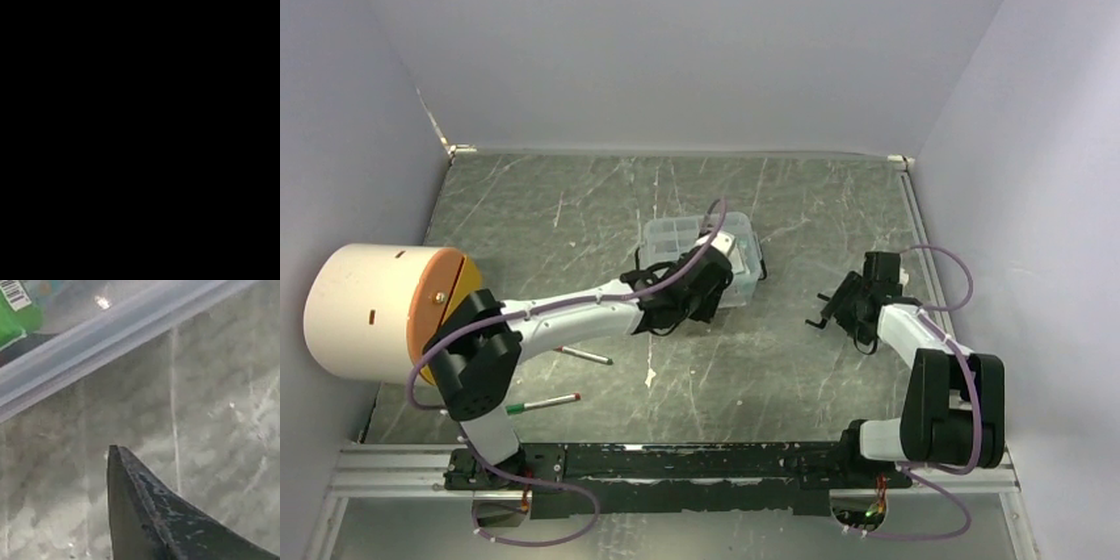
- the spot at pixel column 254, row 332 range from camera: 24.8 centimeters
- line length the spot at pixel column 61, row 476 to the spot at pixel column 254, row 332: 10.4 centimeters
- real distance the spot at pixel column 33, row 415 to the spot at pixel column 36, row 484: 3.0 centimeters
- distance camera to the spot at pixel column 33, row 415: 23.8 centimeters
